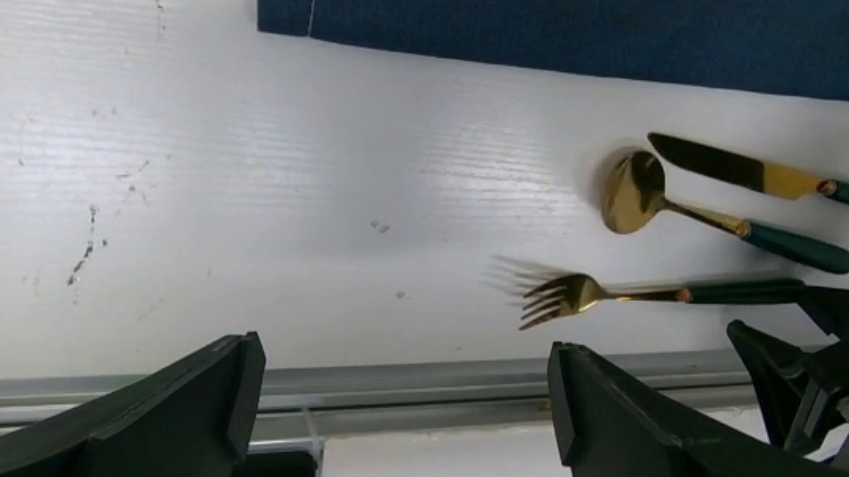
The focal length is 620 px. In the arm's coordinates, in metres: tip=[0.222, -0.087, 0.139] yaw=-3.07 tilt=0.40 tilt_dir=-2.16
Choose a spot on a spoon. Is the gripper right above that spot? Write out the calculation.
Spoon: at (634, 199)
Spot straight below the gripper: (334, 156)
Gap right in the picture ~ 0.139 m
Gap up in the picture ~ -0.030 m
Picture right, in the arm's axes = (cos(yaw), sin(yaw)) = (cos(-3.07), sin(-3.07)) = (-0.997, -0.072)
Picture up, in the arm's axes = (-sin(yaw), cos(yaw)) = (0.072, -0.997)
Move = gap right * picture right + gap up * picture up = 0.139 * (-0.997, -0.072) + (-0.030) * (0.072, -0.997) = (-0.141, 0.020) m
Target = tip + move = (0.222, -0.087) + (-0.141, 0.020) = (0.081, -0.067) m
Length of the move = sqrt((-0.141)**2 + 0.020**2) = 0.142 m
Lined up (within 0.02 m)? 0.142 >= 0.02, so no
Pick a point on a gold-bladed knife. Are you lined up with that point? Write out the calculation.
Gold-bladed knife: at (757, 175)
Spot straight below the gripper: (334, 156)
Gap right in the picture ~ 0.212 m
Gap up in the picture ~ -0.026 m
Picture right, in the arm's axes = (cos(yaw), sin(yaw)) = (cos(-3.07), sin(-3.07)) = (-0.997, -0.072)
Picture up, in the arm's axes = (-sin(yaw), cos(yaw)) = (0.072, -0.997)
Move = gap right * picture right + gap up * picture up = 0.212 * (-0.997, -0.072) + (-0.026) * (0.072, -0.997) = (-0.213, 0.011) m
Target = tip + move = (0.222, -0.087) + (-0.213, 0.011) = (0.009, -0.076) m
Length of the move = sqrt((-0.213)**2 + 0.011**2) = 0.213 m
Lined up (within 0.02 m)? 0.213 >= 0.02, so no
